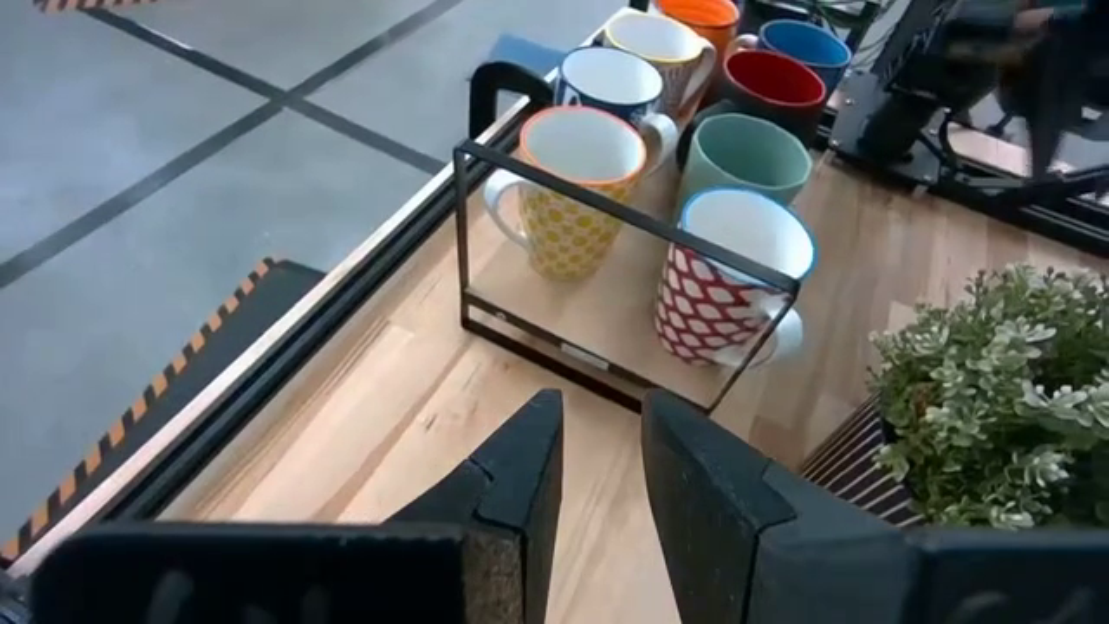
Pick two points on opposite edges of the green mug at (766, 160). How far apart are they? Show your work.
Actual span ≈ 9.6 cm
Opposite edges: (688, 160), (810, 160)
Apparent span = 810 - 688 = 122 px
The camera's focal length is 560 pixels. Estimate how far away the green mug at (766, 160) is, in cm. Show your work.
Depth = focal length * actual span / apparent span = 560 * 9.6 / 122 = 44.1 cm
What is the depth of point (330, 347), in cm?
43.7
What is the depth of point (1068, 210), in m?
0.637
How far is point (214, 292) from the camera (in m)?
1.498
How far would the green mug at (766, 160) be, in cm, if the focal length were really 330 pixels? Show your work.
Depth = focal length * actual span / apparent span = 330 * 9.6 / 122 = 26.0 cm
